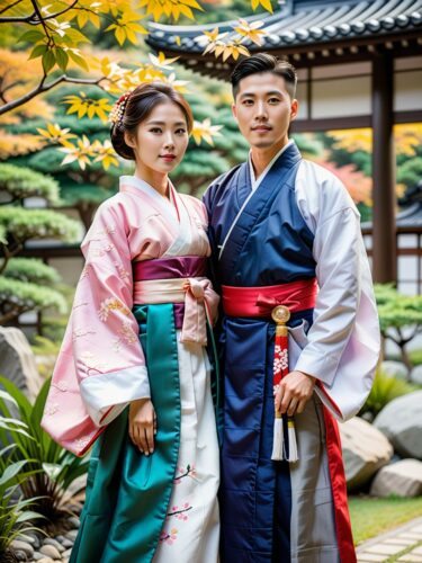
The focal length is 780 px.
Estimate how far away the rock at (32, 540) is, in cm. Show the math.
Edges: (27, 531), (37, 548)
Real size ≈ 10.7 cm
Size in pixels = √((37 − 27)² + (548 − 531)²) = 20 px
Depth = focal length × real size / size in pixels = 780 × 10.7 / 20 = 417.3 cm
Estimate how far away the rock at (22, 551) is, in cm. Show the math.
Edges: (11, 550), (34, 550)
Real size ≈ 11.7 cm
Size in pixels = 34 − 11 = 23 px
Depth = focal length × real size / size in pixels = 780 × 11.7 / 23 = 396.8 cm
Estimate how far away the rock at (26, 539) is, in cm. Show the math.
Edges: (17, 537), (35, 542)
Real size ≈ 10.2 cm
Size in pixels = √((35 − 17)² + (542 − 537)²) = 19 px
Depth = focal length × real size / size in pixels = 780 × 10.2 / 19 = 418.7 cm
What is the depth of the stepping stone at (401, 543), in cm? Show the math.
Edges: (389, 542), (417, 542)
Real size ≈ 17.4 cm
Size in pixels = 417 − 389 = 28 px
Depth = focal length × real size / size in pixels = 780 × 17.4 / 28 = 484.7 cm
